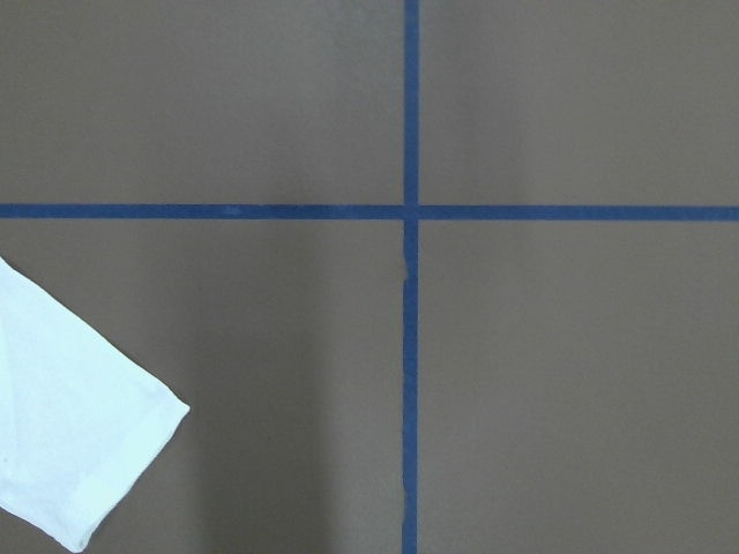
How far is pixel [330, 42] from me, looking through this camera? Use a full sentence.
The distance from the camera to pixel [330, 42] comes out to 36.2 cm.
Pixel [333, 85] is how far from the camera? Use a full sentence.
The estimated depth of pixel [333, 85] from the camera is 36.1 cm.
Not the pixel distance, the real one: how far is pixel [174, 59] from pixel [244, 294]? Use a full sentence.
A string stretched from pixel [174, 59] to pixel [244, 294] would measure 16.7 cm.
